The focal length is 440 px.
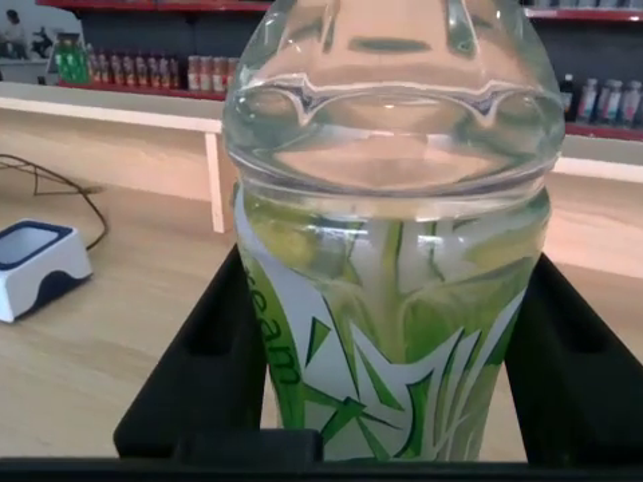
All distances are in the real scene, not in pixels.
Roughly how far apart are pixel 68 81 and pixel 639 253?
97.77 inches

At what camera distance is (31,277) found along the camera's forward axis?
474 mm

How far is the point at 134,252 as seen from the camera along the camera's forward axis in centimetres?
58.0

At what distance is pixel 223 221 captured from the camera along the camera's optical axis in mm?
632

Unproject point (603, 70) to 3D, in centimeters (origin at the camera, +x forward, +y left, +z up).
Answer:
(165.4, -111.4, 67.6)

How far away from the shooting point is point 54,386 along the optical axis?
37.7 centimetres

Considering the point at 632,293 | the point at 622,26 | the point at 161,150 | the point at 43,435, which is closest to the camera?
the point at 43,435

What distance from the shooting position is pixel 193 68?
219.9 centimetres

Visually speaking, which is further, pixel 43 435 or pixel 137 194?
pixel 137 194

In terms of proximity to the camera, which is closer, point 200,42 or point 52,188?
point 52,188

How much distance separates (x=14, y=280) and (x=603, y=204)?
62.2 cm

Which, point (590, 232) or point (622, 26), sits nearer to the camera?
point (590, 232)

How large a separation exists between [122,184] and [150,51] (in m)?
1.786

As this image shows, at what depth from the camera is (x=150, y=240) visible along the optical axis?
0.613 m

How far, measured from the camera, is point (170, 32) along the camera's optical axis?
90.19 inches

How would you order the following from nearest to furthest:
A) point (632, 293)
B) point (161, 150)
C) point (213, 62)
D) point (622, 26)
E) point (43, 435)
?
point (43, 435), point (632, 293), point (161, 150), point (622, 26), point (213, 62)

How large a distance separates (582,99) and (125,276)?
1713 millimetres

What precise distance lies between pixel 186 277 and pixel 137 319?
0.081m

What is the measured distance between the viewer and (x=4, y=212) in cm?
73.2

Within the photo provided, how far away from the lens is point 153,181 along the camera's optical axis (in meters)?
0.789

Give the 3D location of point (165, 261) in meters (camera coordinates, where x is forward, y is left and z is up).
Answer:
(0.554, 0.192, -0.026)

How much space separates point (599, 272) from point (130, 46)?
2.495 meters

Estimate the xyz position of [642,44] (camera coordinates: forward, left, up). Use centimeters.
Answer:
(157.2, -121.4, 74.4)
